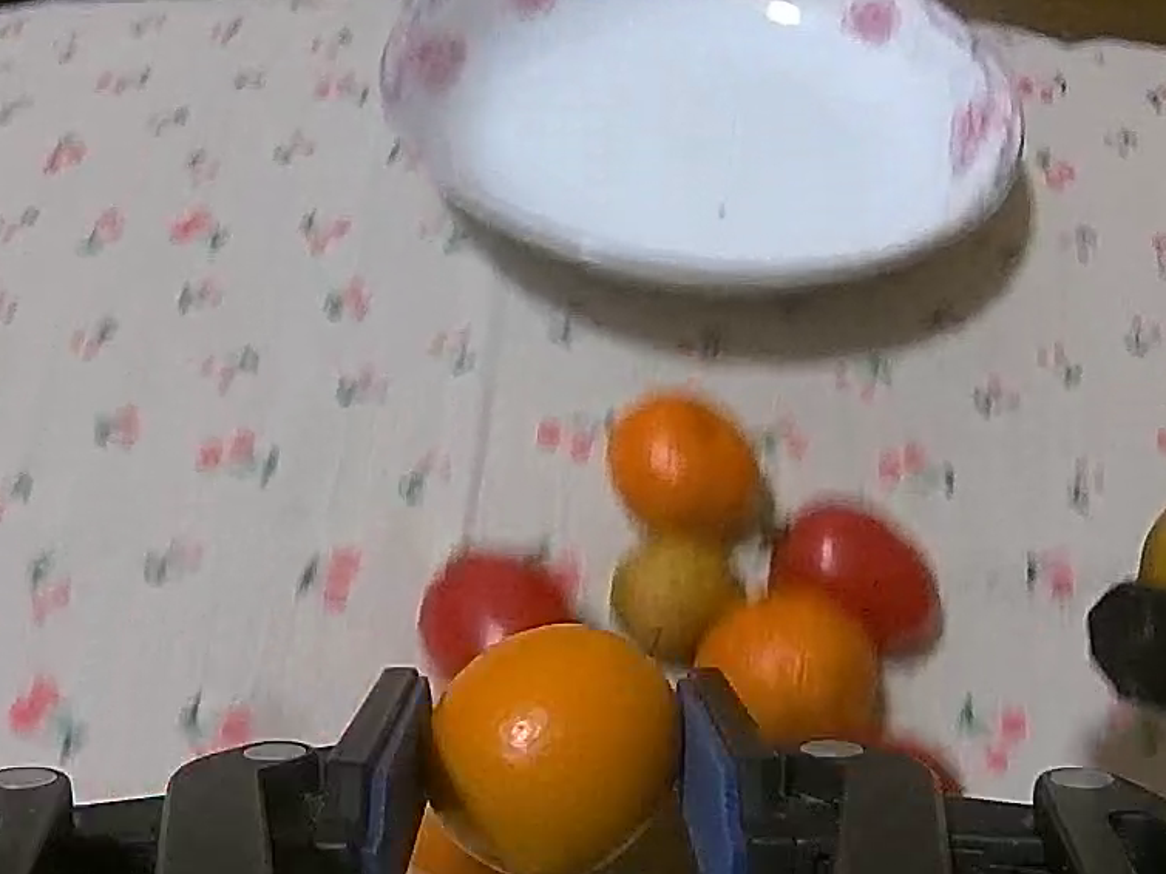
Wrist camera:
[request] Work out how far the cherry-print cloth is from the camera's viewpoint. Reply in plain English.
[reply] Depth: 10.6 in.
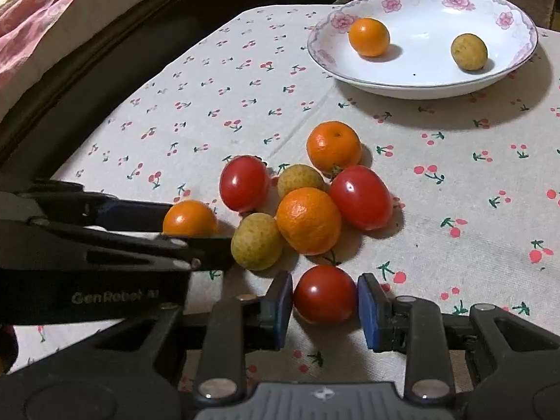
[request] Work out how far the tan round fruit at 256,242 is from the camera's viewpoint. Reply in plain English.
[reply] Depth: 7.1 in.
